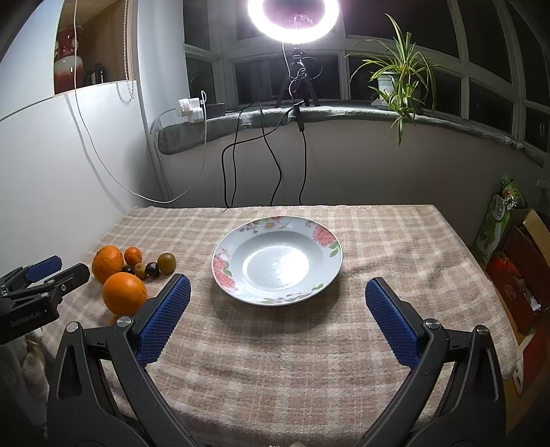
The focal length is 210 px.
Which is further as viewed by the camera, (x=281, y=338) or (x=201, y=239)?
(x=201, y=239)

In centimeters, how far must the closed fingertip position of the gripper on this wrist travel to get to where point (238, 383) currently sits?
14.0

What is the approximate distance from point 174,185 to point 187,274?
1.474 feet

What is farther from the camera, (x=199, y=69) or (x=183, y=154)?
(x=199, y=69)

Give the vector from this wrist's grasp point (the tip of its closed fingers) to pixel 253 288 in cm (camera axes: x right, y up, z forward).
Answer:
(-3.1, -5.6, 13.6)

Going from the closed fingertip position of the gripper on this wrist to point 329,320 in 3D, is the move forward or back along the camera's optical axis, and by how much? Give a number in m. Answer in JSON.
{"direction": "forward", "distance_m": 0.090}

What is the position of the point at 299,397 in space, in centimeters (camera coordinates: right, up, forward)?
(2.1, -17.1, 14.5)

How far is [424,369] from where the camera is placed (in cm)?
3.9

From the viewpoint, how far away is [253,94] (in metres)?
1.18

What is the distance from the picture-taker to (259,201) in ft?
2.05

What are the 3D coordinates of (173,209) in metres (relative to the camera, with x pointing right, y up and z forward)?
(-0.267, 0.019, 0.501)

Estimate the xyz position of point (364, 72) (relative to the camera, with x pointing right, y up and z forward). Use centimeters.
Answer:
(50.9, 83.9, 93.7)

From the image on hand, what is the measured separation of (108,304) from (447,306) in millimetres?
454

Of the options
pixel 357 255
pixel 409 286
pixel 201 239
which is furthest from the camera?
pixel 201 239

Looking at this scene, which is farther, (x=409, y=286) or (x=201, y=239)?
(x=201, y=239)

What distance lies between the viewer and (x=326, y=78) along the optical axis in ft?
3.40

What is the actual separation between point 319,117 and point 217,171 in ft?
1.06

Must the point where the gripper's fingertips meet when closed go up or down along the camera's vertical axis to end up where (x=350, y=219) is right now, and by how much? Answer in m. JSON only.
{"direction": "up", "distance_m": 0.033}

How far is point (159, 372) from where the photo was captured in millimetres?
164

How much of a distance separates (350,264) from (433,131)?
1.487 ft

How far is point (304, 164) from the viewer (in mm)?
547

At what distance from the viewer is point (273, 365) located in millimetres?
179

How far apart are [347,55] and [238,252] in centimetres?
122.1

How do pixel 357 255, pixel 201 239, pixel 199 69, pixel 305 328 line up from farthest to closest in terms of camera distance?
pixel 199 69 > pixel 201 239 > pixel 357 255 > pixel 305 328

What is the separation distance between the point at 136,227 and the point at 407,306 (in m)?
0.55

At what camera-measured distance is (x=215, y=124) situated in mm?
525

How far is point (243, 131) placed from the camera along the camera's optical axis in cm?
51.9
